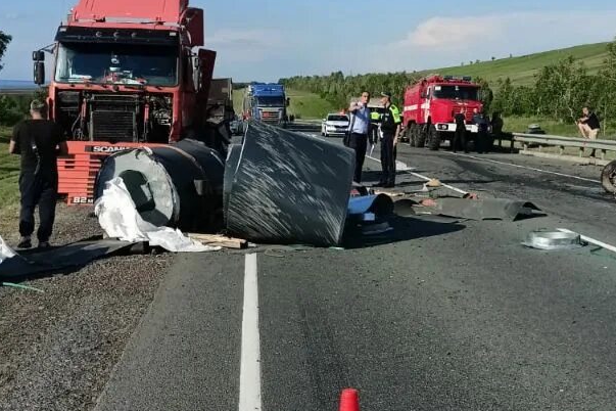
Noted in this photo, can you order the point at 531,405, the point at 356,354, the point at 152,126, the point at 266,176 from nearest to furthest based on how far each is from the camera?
the point at 531,405, the point at 356,354, the point at 266,176, the point at 152,126

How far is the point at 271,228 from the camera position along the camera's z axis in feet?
37.8

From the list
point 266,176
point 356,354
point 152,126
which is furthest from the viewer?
point 152,126

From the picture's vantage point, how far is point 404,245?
11.8m

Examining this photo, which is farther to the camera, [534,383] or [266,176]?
[266,176]

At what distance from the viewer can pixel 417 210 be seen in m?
15.3

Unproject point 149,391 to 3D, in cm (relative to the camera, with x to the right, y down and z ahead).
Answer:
(-93, 109, 552)

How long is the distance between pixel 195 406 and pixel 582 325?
11.6ft

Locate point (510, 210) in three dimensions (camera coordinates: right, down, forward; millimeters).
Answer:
(3138, 71, 14472)

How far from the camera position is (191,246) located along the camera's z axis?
1117 centimetres

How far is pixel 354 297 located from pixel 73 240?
4908 millimetres

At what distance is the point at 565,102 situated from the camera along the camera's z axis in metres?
67.2

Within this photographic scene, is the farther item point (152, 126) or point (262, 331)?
point (152, 126)

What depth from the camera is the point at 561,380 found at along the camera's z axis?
587 centimetres

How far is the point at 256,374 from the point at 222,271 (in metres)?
3.99

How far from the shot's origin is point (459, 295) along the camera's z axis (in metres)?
8.59

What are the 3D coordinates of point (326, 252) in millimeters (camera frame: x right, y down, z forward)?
(221, 558, 11229)

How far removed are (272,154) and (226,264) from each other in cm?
187

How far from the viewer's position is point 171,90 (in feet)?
52.5

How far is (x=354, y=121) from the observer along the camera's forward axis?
17.9m

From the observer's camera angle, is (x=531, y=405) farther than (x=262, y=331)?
No

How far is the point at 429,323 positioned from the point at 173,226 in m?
5.01

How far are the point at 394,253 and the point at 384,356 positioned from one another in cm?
488
